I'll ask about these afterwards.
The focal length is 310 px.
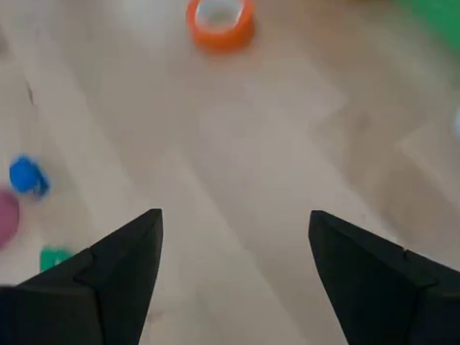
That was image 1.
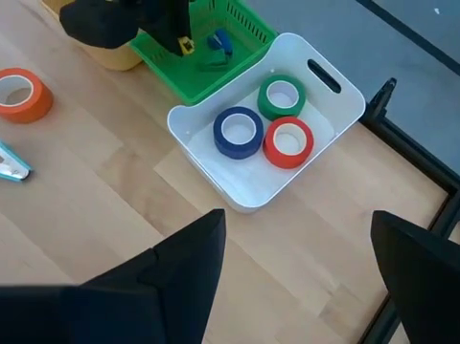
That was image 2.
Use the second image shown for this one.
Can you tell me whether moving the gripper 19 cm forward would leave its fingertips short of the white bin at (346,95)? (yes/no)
Yes

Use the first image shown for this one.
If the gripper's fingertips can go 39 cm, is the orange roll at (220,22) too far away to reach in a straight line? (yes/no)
No

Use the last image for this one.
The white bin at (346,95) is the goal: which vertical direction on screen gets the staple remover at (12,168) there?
Up

